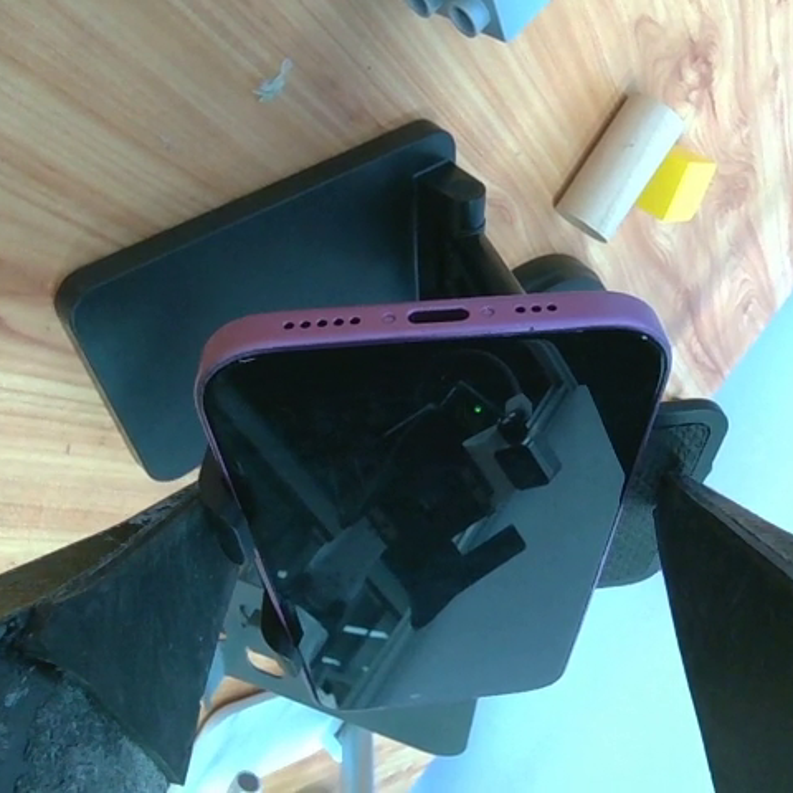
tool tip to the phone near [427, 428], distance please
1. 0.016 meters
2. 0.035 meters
2. 0.035 meters

